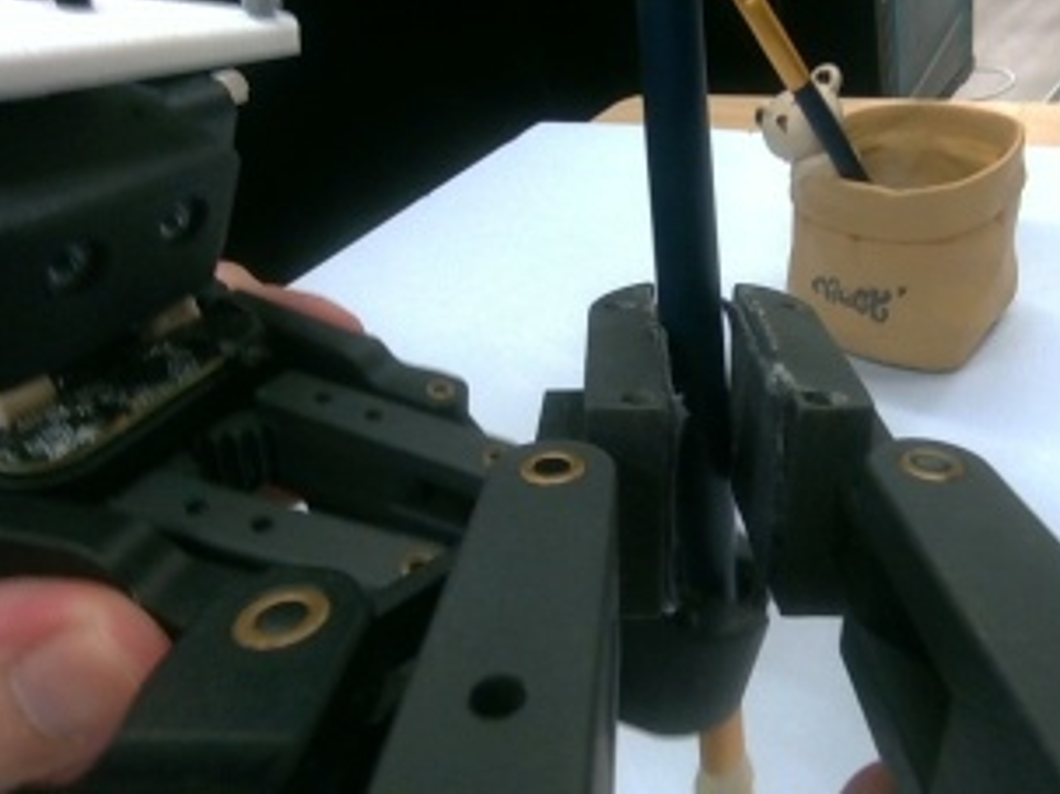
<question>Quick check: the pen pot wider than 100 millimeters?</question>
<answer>no</answer>
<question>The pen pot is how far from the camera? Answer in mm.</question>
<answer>255</answer>
